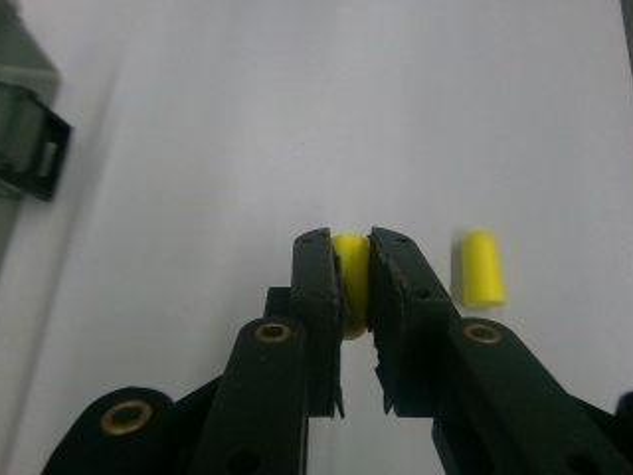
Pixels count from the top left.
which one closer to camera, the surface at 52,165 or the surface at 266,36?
the surface at 52,165
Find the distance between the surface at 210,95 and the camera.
~16 centimetres
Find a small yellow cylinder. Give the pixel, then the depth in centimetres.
349,270, 9 centimetres
